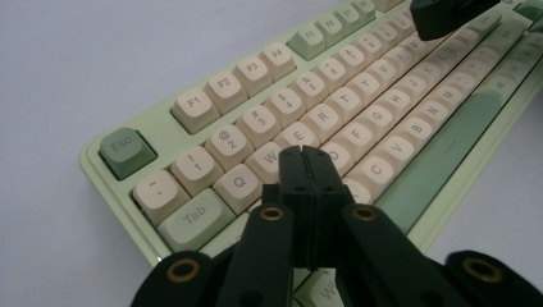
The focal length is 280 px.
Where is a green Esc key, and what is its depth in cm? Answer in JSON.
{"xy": [127, 152], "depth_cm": 12.0}
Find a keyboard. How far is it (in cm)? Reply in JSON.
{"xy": [407, 105], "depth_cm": 15.7}
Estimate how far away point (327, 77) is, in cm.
15.8
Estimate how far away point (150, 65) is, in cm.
20.3
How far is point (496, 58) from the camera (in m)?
0.186
